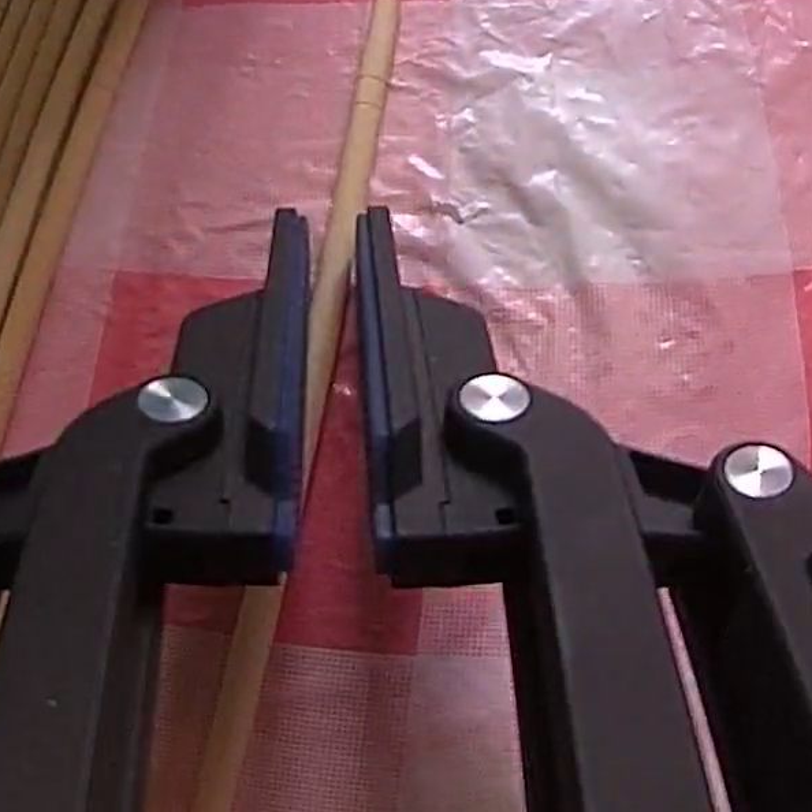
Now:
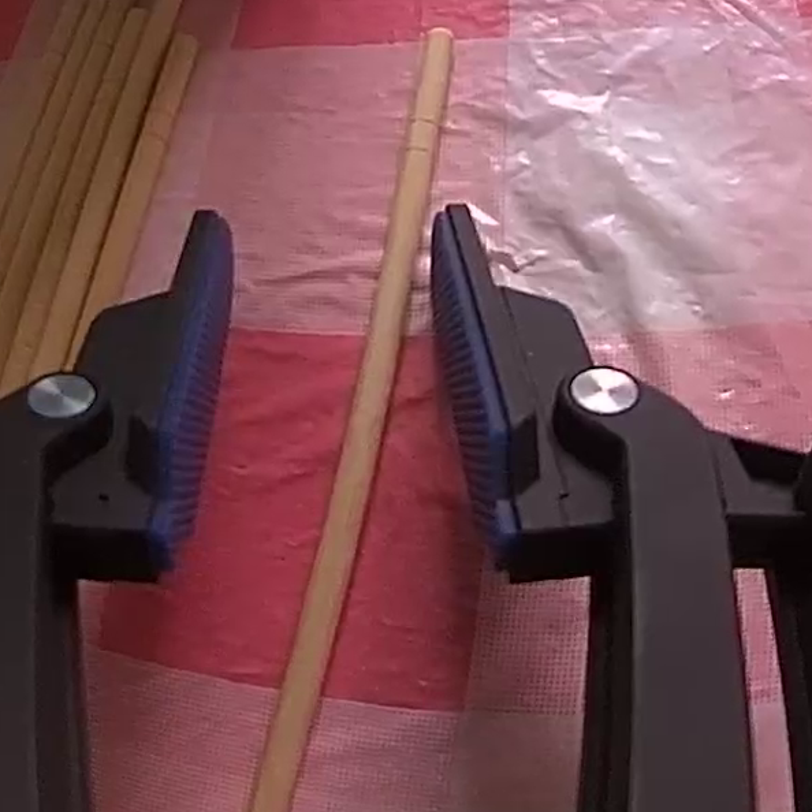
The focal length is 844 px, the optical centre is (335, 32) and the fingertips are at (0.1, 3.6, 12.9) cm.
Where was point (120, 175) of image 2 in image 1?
[65, 127]
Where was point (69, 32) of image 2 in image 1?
out of view
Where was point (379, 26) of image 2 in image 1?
out of view
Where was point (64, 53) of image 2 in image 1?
[7, 9]
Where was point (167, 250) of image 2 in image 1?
[116, 201]
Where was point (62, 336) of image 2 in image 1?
[1, 288]
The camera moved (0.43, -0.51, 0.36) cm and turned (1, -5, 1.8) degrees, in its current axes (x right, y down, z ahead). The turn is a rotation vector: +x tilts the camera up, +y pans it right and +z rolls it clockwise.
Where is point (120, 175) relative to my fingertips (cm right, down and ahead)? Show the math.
Match in image 1: (65, 127)
Lens distortion: too large to triangulate
Depth ≈ 15.4 cm
Right of the camera ≈ -4.1 cm
Down from the camera ≈ 2.7 cm
Offset = (right, down, depth) - fingertips = (-4.1, 2.7, 15.4) - (0.1, 3.6, 12.9) = (-4.2, -0.9, 2.5) cm
Between the fingers? no
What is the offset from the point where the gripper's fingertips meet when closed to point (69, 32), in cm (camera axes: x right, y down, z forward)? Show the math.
Match in image 1: out of view, so can't triangulate
Depth ≈ 18.1 cm
Right of the camera ≈ -5.9 cm
Down from the camera ≈ 0.0 cm
Offset = (right, down, depth) - fingertips = (-5.9, 0.0, 18.1) - (0.1, 3.6, 12.9) = (-6.0, -3.6, 5.2) cm
Between the fingers? no
